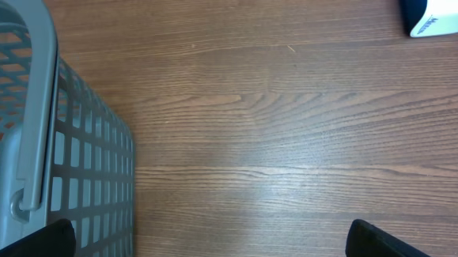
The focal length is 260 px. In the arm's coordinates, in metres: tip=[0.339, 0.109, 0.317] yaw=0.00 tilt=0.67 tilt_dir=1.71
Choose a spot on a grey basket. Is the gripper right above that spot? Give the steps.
Grey basket: pixel (44, 161)
Going straight down, the gripper lands at: (228, 205)
Gap right in the image ~ -0.108 m
Gap up in the image ~ 0.034 m
Image right, in the arm's axes = (cos(yaw), sin(yaw)) = (cos(0.00), sin(0.00)) = (1.000, 0.000)
Image up, in the arm's axes = (-sin(yaw), cos(yaw)) = (0.000, 1.000)
Move = gap right * image right + gap up * image up = -0.108 * (1.000, 0.000) + 0.034 * (0.000, 1.000) = (-0.108, 0.034) m
New position = tip + move = (0.339, 0.109) + (-0.108, 0.034) = (0.231, 0.143) m
Length of the move = sqrt((-0.108)**2 + 0.034**2) = 0.113 m
Lined up (within 0.02 m)? 0.113 >= 0.02, so no
